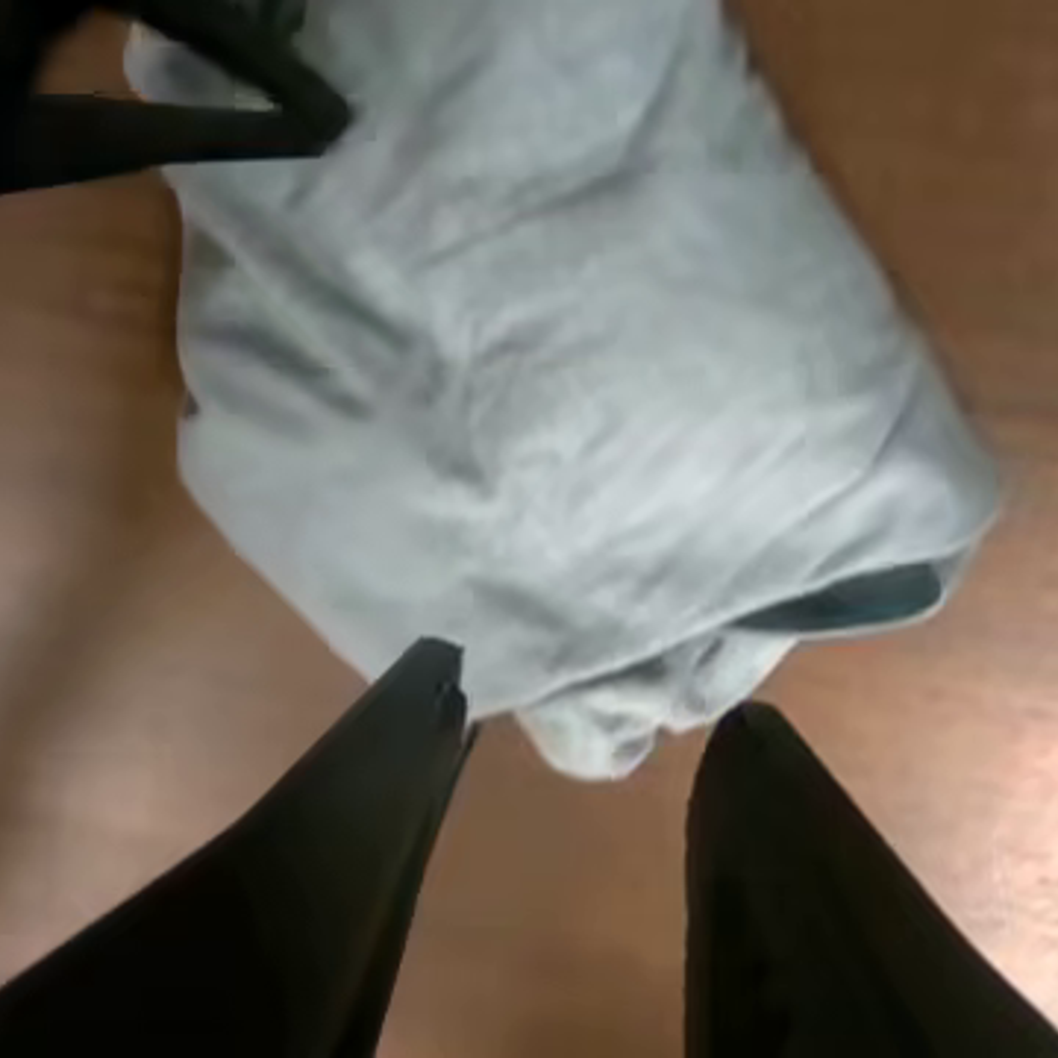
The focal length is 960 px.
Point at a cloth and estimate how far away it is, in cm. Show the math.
Pixel: (583, 445)
Edges: (233, 542), (821, 185)
Apparent span = sqrt((821 - 233)^2 + (542 - 185)^2) = 688 px
Actual span: about 19.0 cm
Distance from the camera = focal length * actual span / apparent span = 960 * 19.0 / 688 = 26.5 cm
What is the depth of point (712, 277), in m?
0.235
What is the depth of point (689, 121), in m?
0.228
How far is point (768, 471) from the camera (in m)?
0.242
